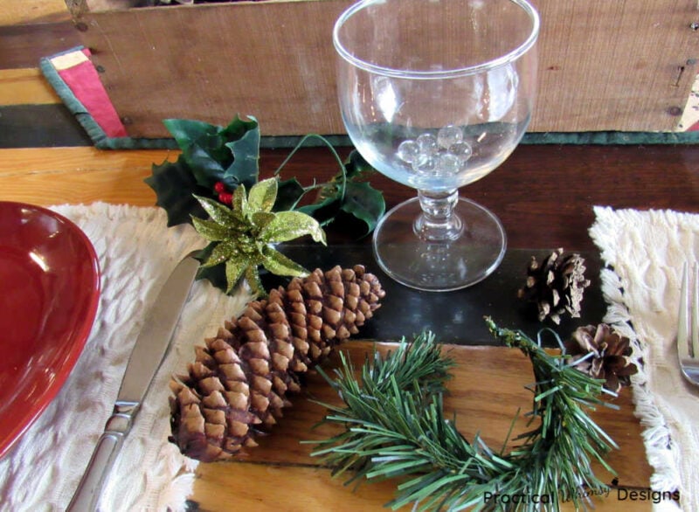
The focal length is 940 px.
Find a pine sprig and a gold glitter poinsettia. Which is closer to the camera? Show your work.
Pine sprig: pixel (439, 447), depth: about 39.2 cm
Gold glitter poinsettia: pixel (253, 234), depth: about 47.8 cm
Compare the depths: 39.2 < 47.8
Closer to the camera: pine sprig
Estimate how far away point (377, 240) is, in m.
0.522
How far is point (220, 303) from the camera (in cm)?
49.4
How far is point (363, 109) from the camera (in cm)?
46.4
